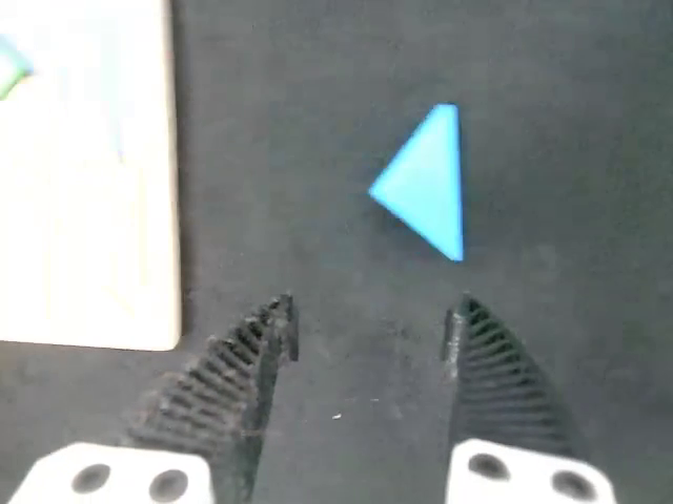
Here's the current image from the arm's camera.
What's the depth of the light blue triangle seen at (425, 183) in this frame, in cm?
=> 14.7
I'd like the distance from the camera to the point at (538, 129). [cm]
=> 15.0
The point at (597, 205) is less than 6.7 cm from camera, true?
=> no
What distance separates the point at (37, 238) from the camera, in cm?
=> 15.5
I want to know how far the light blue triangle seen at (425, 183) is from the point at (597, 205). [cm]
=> 5.9
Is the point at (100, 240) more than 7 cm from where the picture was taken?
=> yes
